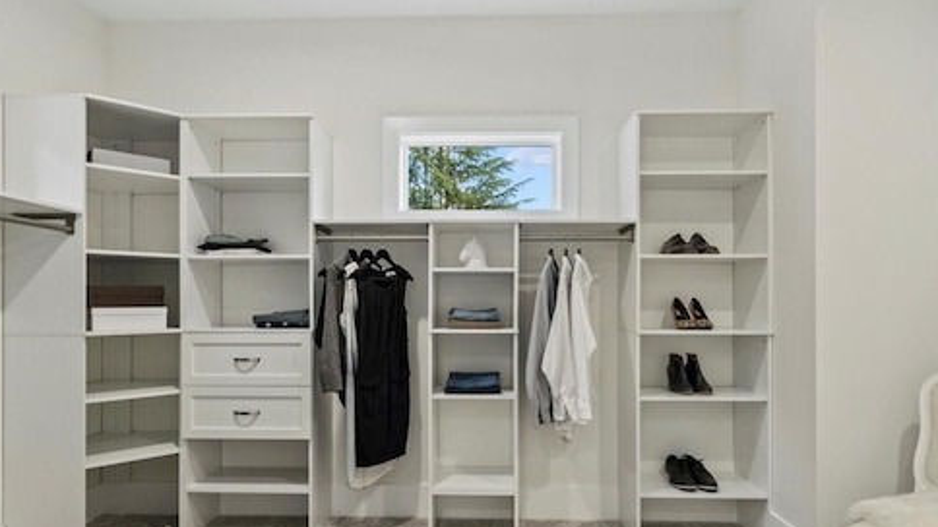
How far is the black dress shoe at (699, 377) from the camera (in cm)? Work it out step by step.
Opposite edges: (687, 352), (706, 394)
Actual size across the view: about 24.5 cm
Size in the image = sqrt((706 - 687)^2 + (394 - 352)^2) = 46 px
Focal length: about 610 px
Depth = focal length * actual size / size in the image = 610 * 24.5 / 46 = 324.9 cm
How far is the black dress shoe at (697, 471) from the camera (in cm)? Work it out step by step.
Opposite edges: (686, 454), (712, 492)
Actual size across the view: about 24.0 cm
Size in the image = sqrt((712 - 686)^2 + (492 - 454)^2) = 46 px
Depth = focal length * actual size / size in the image = 610 * 24.0 / 46 = 318.3 cm
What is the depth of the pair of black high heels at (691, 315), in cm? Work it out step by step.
Opposite edges: (674, 322), (712, 322)
Actual size across the view: about 20.5 cm
Size in the image = 712 - 674 = 38 px
Depth = focal length * actual size / size in the image = 610 * 20.5 / 38 = 329.1 cm
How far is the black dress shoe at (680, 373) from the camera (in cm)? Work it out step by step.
Opposite edges: (671, 352), (681, 394)
Actual size across the view: about 23.0 cm
Size in the image = sqrt((681 - 671)^2 + (394 - 352)^2) = 43 px
Depth = focal length * actual size / size in the image = 610 * 23.0 / 43 = 326.3 cm
